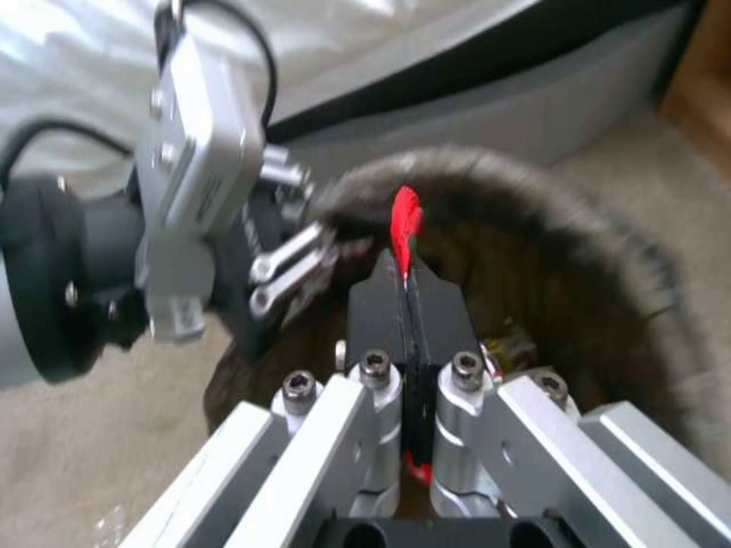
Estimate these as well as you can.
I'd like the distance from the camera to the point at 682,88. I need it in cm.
~83.6 cm.
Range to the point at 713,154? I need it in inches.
~31.8 in.
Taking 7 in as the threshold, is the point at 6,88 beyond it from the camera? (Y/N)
Y.
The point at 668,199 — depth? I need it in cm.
~78.7 cm.
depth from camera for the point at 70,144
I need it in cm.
~46.2 cm.
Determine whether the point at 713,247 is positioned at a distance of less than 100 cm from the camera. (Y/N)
Y.
